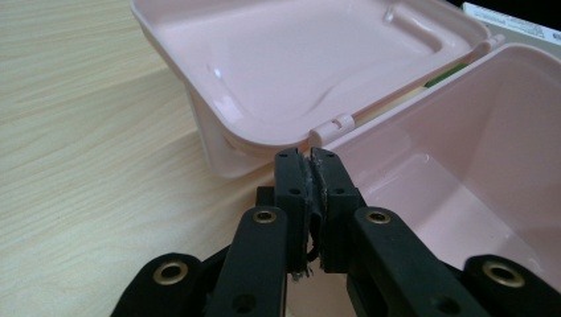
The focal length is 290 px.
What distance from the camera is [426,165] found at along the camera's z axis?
28.4cm

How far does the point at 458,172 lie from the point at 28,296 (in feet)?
1.149

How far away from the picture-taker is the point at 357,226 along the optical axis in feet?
0.233

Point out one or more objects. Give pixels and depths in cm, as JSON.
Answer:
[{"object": "hinge", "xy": [335, 123], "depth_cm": 13.3}, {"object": "lid", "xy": [298, 60], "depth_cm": 20.9}]

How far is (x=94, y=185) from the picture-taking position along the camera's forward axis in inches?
8.76

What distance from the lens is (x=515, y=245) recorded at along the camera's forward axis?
0.248 m

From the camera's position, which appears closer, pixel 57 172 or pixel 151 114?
pixel 57 172

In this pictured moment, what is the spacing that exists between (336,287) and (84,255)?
177 millimetres

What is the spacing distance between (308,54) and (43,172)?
0.736 feet

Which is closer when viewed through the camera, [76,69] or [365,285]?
[365,285]

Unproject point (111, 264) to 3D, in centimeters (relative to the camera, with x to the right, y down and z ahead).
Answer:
(-11.5, 7.2, 19.4)

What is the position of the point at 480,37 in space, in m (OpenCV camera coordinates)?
(0.146, -0.088, 0.208)

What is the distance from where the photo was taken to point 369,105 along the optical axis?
153 mm

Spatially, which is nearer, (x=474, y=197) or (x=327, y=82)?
(x=327, y=82)

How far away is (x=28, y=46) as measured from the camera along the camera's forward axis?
0.958 ft

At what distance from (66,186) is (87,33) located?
196 millimetres

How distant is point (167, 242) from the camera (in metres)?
0.208

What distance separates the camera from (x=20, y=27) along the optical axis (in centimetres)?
30.6
